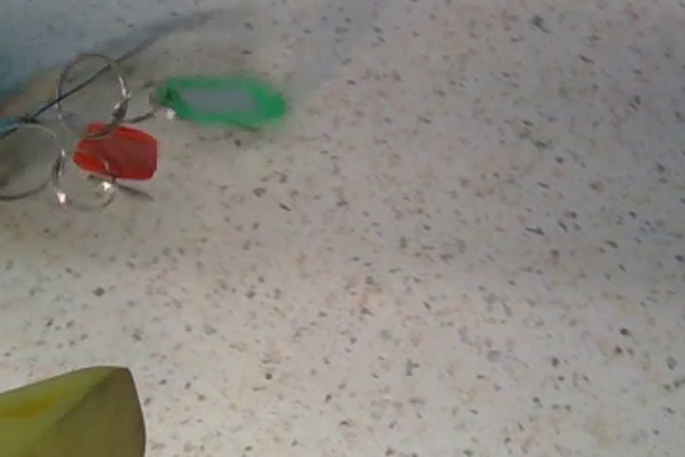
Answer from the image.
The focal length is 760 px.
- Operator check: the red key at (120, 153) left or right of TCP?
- Left.
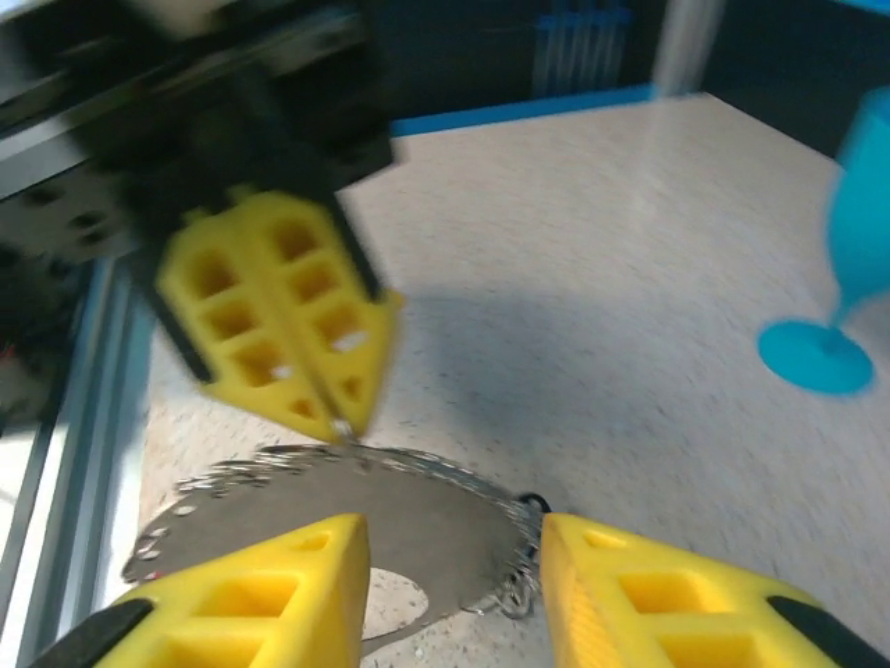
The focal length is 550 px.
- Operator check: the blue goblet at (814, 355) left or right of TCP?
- Right.
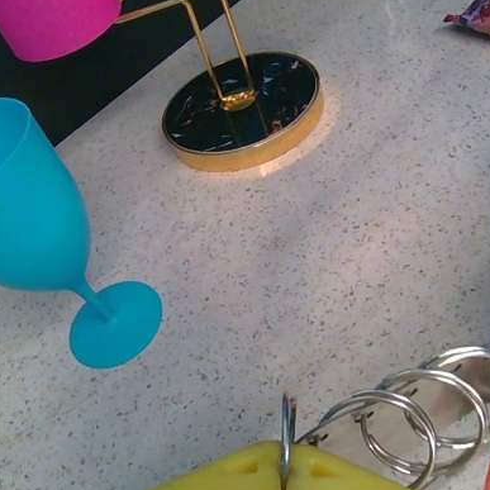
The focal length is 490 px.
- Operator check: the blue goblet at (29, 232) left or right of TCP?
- Left.
